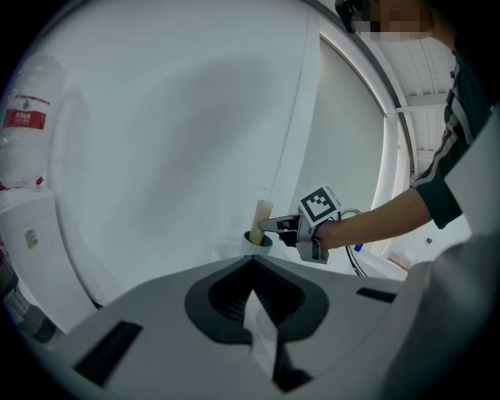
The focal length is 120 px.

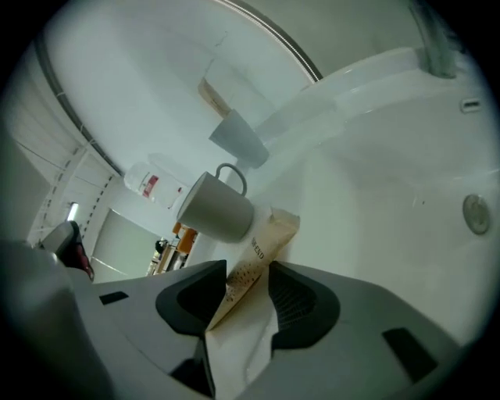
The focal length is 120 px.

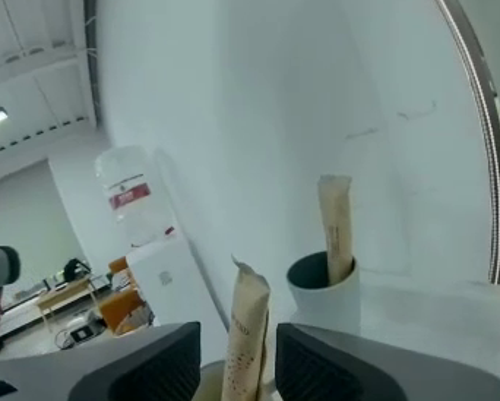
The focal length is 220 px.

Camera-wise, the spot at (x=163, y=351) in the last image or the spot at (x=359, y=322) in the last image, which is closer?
spot at (x=163, y=351) in the last image

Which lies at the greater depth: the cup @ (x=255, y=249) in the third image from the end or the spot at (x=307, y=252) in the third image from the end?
cup @ (x=255, y=249) in the third image from the end

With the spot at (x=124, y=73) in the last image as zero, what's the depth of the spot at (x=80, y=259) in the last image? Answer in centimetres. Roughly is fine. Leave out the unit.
197

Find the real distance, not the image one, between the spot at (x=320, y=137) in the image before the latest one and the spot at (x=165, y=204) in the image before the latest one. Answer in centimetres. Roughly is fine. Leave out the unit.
110

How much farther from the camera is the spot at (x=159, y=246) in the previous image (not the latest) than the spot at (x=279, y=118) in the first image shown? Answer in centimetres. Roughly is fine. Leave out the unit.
245

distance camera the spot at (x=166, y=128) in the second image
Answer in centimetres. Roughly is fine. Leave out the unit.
42

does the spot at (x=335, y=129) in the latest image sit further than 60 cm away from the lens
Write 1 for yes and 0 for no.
0

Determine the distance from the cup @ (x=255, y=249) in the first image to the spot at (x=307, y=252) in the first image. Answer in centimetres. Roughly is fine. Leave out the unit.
12

